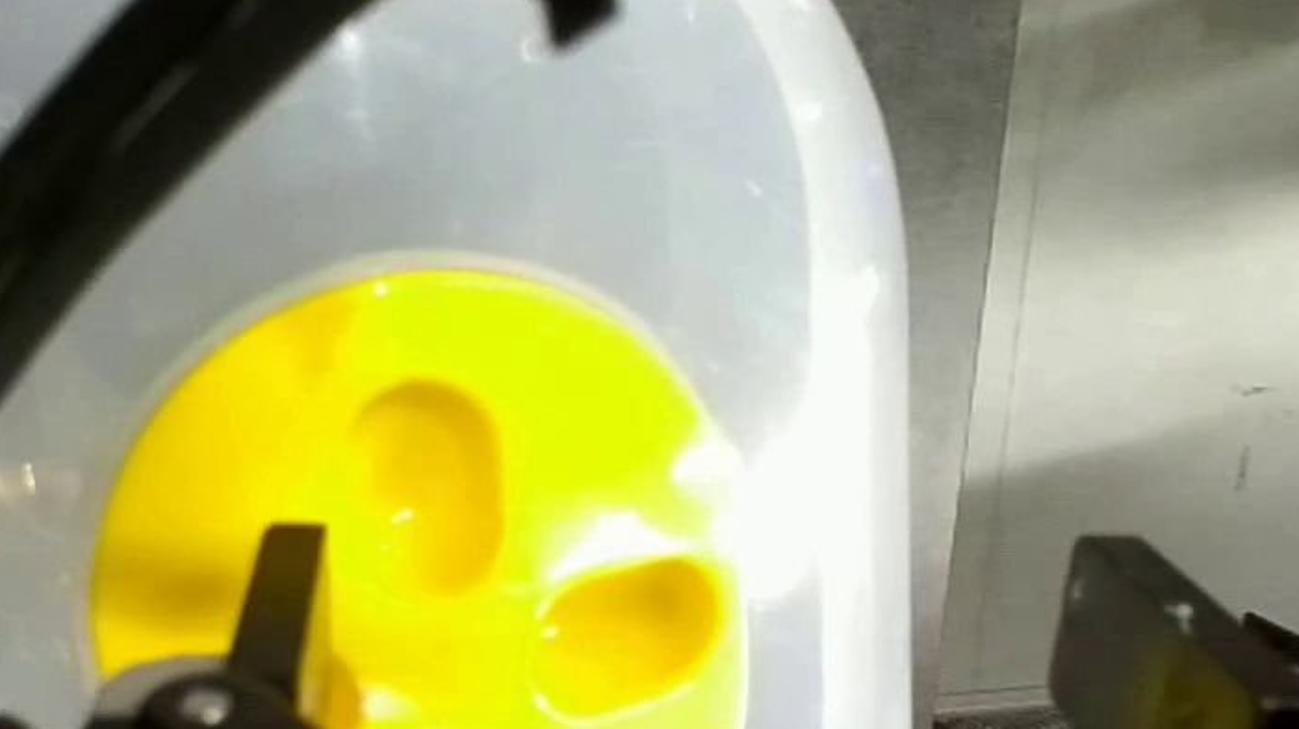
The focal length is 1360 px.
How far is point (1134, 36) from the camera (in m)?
1.258
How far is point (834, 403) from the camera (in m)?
0.282
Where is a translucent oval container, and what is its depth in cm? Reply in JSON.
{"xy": [644, 169], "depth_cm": 26.6}
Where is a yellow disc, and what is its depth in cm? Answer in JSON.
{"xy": [446, 416], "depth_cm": 18.1}
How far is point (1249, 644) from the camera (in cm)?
13.0
